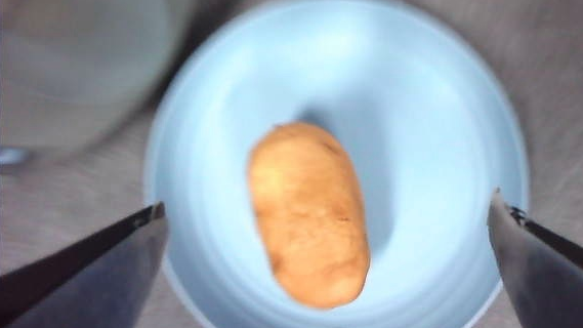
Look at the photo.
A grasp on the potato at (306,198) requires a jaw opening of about 5.0 cm.
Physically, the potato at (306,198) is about 8.9 cm in length.
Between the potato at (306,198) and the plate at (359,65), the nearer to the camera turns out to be the potato.
